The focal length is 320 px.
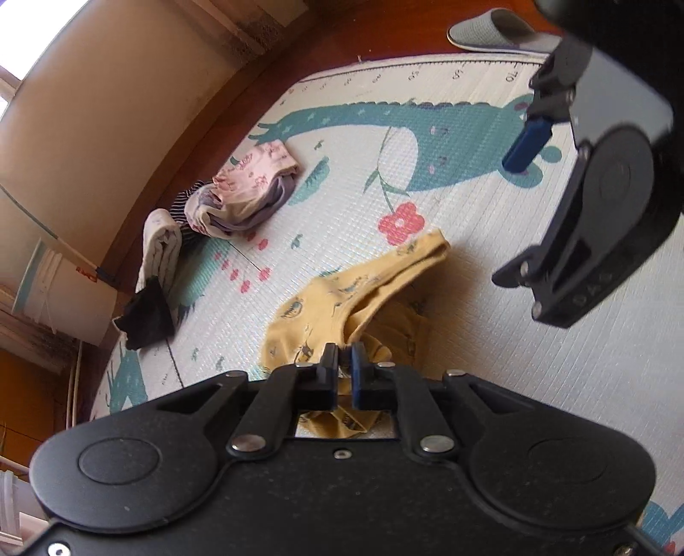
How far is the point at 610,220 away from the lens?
7.7cm

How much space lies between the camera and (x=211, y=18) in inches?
37.75

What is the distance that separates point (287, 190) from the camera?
1.784 feet

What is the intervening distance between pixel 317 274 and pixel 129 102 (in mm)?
1370

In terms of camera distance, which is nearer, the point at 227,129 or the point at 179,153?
the point at 227,129

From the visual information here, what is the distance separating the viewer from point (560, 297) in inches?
3.85

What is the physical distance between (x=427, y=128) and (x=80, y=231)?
1.532 m

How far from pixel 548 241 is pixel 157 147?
1577 mm

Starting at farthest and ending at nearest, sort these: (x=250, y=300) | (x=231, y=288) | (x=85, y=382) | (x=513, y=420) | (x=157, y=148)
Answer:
(x=157, y=148), (x=85, y=382), (x=231, y=288), (x=250, y=300), (x=513, y=420)

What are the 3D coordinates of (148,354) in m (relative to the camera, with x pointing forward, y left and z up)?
(0.641, 0.465, -0.189)

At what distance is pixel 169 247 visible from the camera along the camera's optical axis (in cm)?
65.5

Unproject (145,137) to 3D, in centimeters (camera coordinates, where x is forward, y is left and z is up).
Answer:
(115.9, 91.7, 64.2)

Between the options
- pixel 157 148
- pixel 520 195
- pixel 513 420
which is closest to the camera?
pixel 513 420

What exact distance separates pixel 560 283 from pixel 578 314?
15 millimetres

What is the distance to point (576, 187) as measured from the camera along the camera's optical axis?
101 millimetres

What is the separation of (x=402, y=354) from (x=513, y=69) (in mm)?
454

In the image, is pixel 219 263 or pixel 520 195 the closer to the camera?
pixel 520 195

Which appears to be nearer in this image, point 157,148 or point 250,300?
point 250,300

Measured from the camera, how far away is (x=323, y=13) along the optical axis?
1.264 m

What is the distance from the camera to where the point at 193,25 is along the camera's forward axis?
102.1 cm

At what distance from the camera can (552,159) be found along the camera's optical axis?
0.278 meters

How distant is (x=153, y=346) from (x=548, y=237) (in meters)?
0.772

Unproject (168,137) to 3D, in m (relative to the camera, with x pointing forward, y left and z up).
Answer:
(1.229, 0.826, 0.651)
